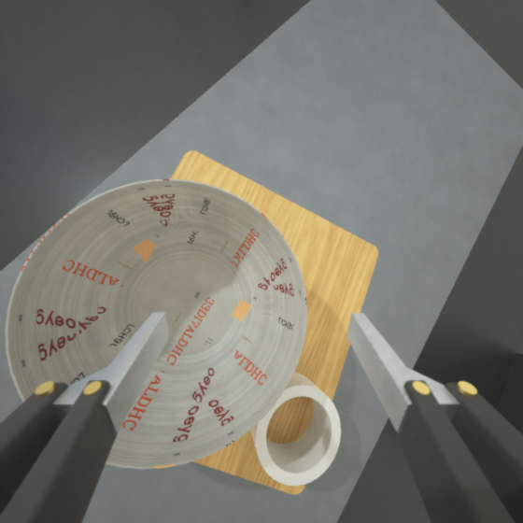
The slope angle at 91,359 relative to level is 54°.
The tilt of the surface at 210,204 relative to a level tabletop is 71°.
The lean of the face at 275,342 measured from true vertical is 28°.
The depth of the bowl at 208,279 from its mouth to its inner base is 10 centimeters.
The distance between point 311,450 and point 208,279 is 24 centimeters.
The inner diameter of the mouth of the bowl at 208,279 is 23 centimeters.
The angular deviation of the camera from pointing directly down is 15°.
